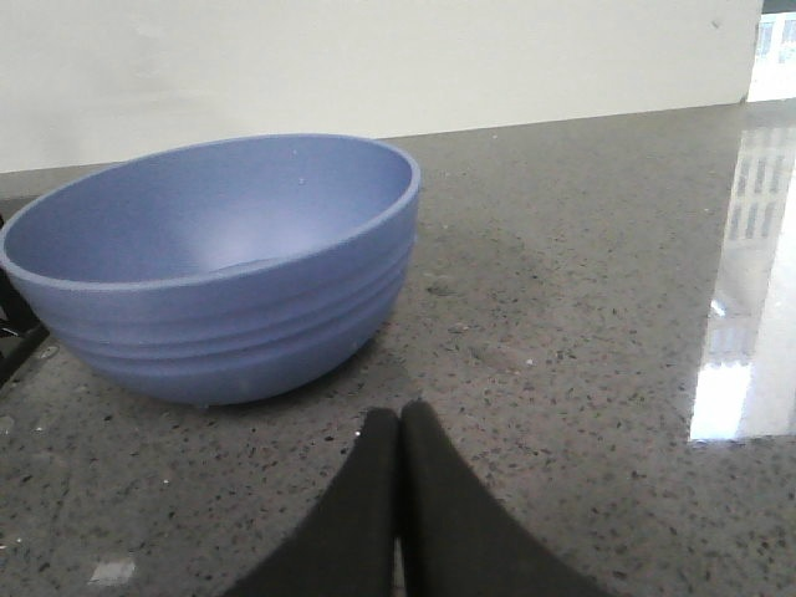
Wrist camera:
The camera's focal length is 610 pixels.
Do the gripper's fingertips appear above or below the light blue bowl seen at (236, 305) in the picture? Below
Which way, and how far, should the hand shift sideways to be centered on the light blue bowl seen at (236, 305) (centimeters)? Left: 4.6 cm
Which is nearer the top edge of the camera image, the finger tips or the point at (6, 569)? The finger tips
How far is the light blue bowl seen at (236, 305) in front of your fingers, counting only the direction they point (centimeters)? Roughly 5.8 cm
